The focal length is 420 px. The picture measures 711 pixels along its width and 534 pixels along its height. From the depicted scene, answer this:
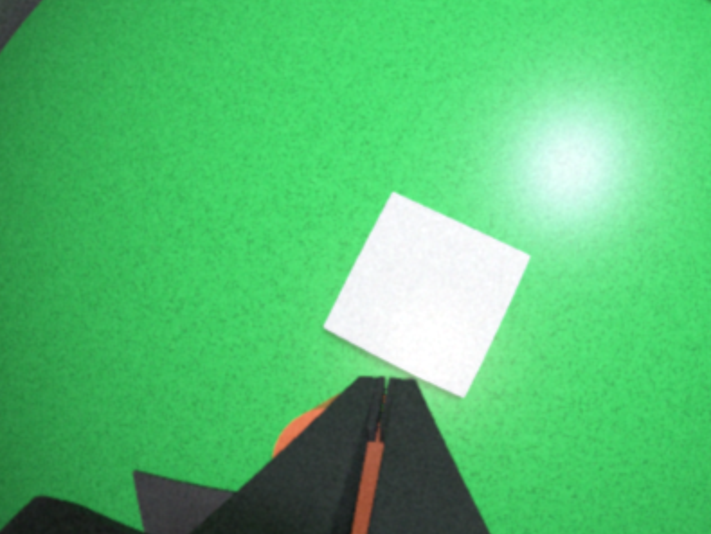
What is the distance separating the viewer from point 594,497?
0.441 ft

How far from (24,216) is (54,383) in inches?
4.39

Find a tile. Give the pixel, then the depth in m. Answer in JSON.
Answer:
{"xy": [427, 293], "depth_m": 0.157}

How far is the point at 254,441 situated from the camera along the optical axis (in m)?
0.17

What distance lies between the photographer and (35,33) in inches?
10.42

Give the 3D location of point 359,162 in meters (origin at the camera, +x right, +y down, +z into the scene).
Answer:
(0.001, -0.045, 0.176)

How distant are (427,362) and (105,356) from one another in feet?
0.54

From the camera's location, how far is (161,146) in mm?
201

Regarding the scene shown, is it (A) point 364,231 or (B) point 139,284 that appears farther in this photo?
(B) point 139,284

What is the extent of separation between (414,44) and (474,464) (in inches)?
7.53

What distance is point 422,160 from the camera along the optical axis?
17.0cm

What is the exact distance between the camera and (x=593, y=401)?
14.1 cm

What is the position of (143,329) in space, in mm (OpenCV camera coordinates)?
(-105, 32, 187)

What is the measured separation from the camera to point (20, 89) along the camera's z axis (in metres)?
0.25

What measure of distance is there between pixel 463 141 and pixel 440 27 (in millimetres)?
66

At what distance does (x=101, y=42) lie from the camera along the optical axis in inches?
9.15
